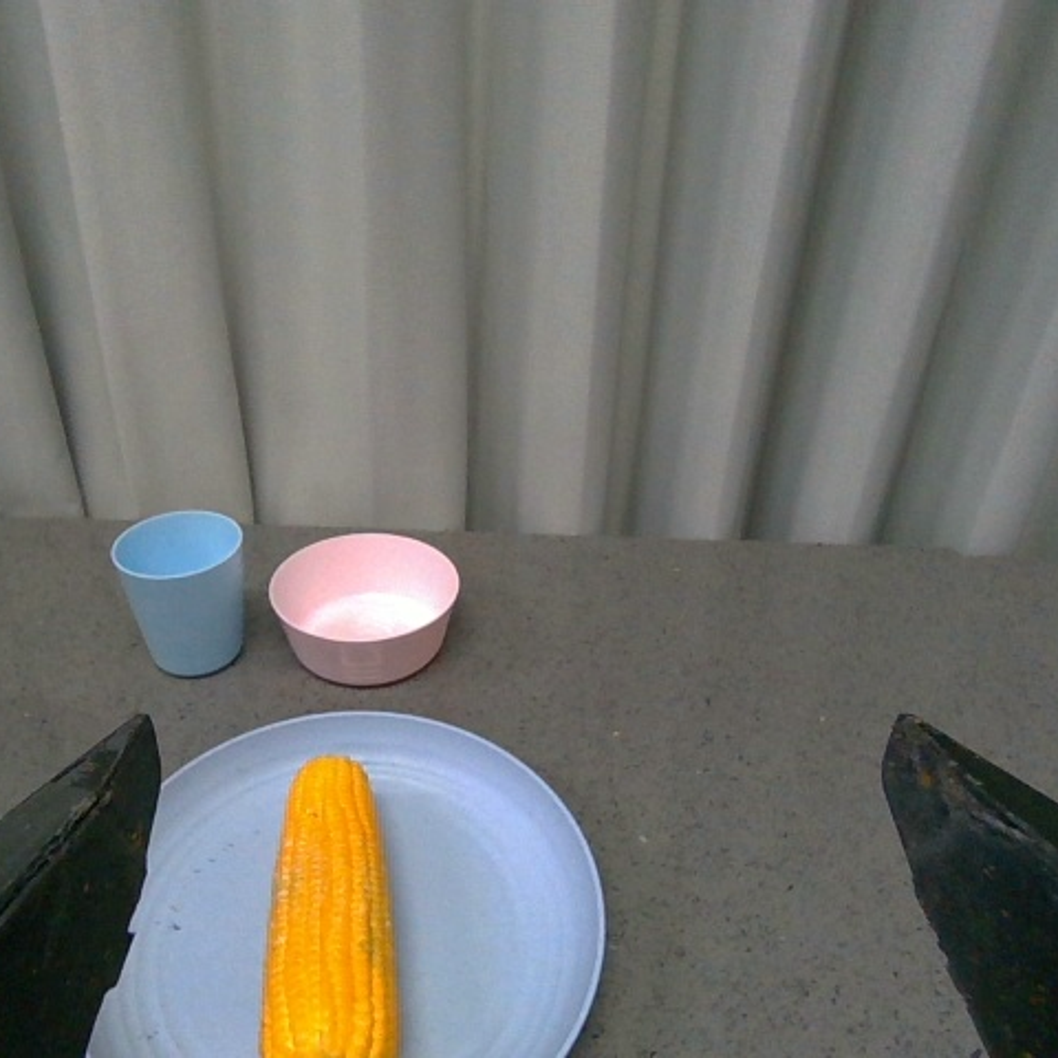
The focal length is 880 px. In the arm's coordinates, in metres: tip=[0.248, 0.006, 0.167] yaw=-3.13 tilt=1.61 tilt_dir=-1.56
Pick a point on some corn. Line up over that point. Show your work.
Corn: pixel (329, 970)
Spot straight below the gripper: below the picture
Gap right in the picture ≈ -0.051 m
Gap up in the picture ≈ 0.133 m
Picture right, in the arm's axes = (cos(yaw), sin(yaw)) = (cos(-3.13), sin(-3.13)) = (-1.000, -0.012)
Picture up, in the arm's axes = (-sin(yaw), cos(yaw)) = (0.012, -1.000)
Move = gap right * picture right + gap up * picture up = -0.051 * (-1.000, -0.012) + 0.133 * (0.012, -1.000) = (0.053, -0.132) m
New position = tip + move = (0.248, 0.006) + (0.053, -0.132) = (0.301, -0.126) m
Distance to move = sqrt(0.053^2 + (-0.132)^2) = 0.142 m
Already lined up (within 0.02 m)? 0.142 >= 0.02, so no
